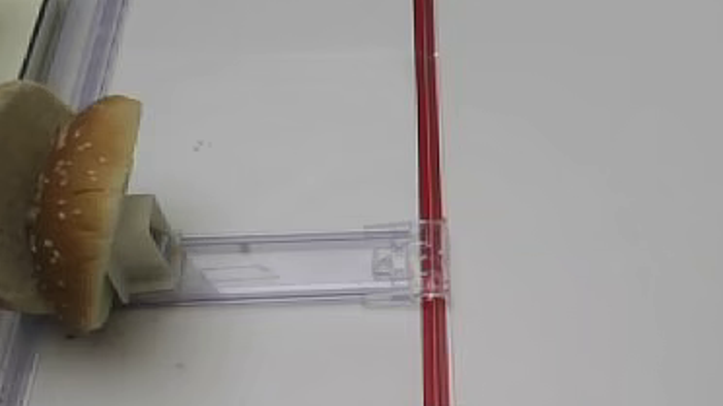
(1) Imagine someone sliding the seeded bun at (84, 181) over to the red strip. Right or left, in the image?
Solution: Right.
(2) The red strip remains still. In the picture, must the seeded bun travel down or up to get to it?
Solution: Up.
